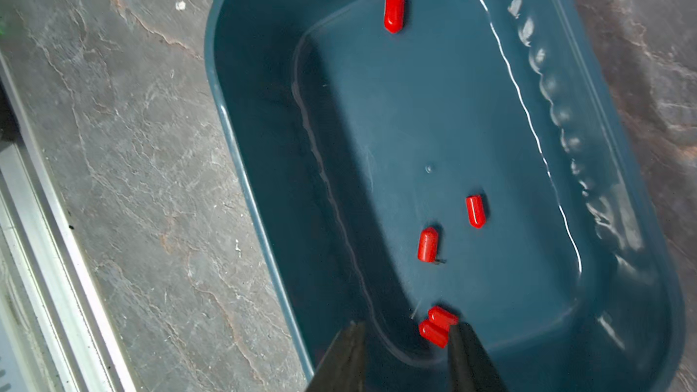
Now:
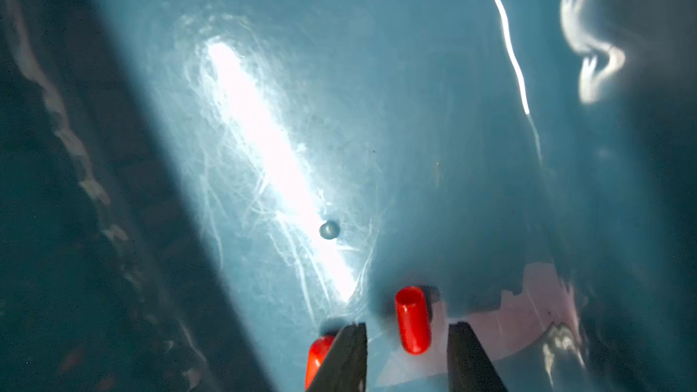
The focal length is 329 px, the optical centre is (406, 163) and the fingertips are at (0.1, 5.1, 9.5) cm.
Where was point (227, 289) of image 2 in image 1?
[373, 206]
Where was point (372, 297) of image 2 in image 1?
[452, 203]
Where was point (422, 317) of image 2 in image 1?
[480, 208]
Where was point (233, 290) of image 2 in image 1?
[377, 207]
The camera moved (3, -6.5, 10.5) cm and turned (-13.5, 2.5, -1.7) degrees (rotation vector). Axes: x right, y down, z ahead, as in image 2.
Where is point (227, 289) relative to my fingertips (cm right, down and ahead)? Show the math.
In image 1: (373, 206)
Lens distortion: small
Without the rotation = (373, 206) rotated by (13.5, -2.5, 1.7) degrees = (358, 127)
Shift in y = 127 − 289 = -162 px
Pixels from centre = 127 − 163 = -36 px
Depth = (focal length × move down − pixels from centre × move ahead) / shift = (329 × (-6.5) − (-36) × 10.5) / (-162) = (-2138.5 − (-378)) / (-162) = -1760.5 / (-162) = 10.9 cm
Right of the camera ≈ -5.9 cm
Down from the camera ≈ 3.9 cm
Offset = (right, down, depth) − fingertips = (-5.9, 3.9, 10.9) − (0.1, 5.1, 9.5) = (-6.0, -1.2, 1.4) cm
Would closing now pinch that exact spot? no
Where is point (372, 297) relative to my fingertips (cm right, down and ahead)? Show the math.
In image 1: (452, 203)
Lens distortion: small
Without the rotation = (452, 203) rotated by (13.5, -2.5, 1.7) degrees = (437, 126)
Shift in y = 126 − 297 = -171 px
Pixels from centre = 126 − 163 = -37 px
Depth = (focal length × move down − pixels from centre × move ahead) / shift = (329 × (-6.5) − (-37) × 10.5) / (-171) = (-2138.5 − (-388.5)) / (-171) = -1750 / (-171) = 10.2 cm
Right of the camera ≈ -1.0 cm
Down from the camera ≈ 3.9 cm
Offset = (right, down, depth) − fingertips = (-1.0, 3.9, 10.2) − (0.1, 5.1, 9.5) = (-1.1, -1.2, 0.7) cm
Would closing now pinch that exact spot? maybe
